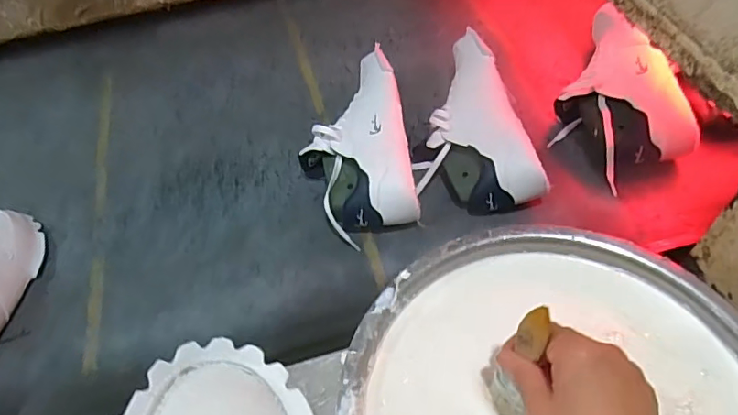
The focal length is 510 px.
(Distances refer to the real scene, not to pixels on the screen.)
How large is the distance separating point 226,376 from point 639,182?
558mm

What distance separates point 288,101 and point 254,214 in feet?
0.720

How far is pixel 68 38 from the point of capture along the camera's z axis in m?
0.939

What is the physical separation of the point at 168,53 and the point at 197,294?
494mm

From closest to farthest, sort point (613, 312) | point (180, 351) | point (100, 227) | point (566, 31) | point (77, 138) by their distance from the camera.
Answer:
point (180, 351), point (613, 312), point (100, 227), point (77, 138), point (566, 31)

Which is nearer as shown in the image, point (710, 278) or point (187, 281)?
point (710, 278)

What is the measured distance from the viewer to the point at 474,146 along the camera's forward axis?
0.628 m

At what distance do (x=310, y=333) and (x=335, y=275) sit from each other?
0.077 m

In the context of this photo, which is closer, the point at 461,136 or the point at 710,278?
the point at 710,278

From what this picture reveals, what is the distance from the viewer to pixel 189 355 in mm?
331

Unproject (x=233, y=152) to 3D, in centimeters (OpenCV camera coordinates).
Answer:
(-19.6, -7.9, 73.9)

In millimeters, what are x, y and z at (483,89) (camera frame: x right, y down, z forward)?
(146, -151, 654)

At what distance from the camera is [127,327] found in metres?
0.588

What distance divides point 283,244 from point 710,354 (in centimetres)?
44.3

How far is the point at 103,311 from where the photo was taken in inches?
23.78

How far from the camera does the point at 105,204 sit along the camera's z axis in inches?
27.44

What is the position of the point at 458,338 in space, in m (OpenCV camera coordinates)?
(0.076, 0.111, 0.434)

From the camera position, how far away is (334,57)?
853mm

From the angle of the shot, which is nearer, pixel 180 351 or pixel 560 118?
pixel 180 351

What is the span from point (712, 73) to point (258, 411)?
43.2 centimetres

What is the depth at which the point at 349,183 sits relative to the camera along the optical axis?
617 millimetres

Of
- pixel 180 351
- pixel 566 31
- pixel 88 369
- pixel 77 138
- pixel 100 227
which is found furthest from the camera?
pixel 566 31

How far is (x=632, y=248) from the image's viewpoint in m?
0.460
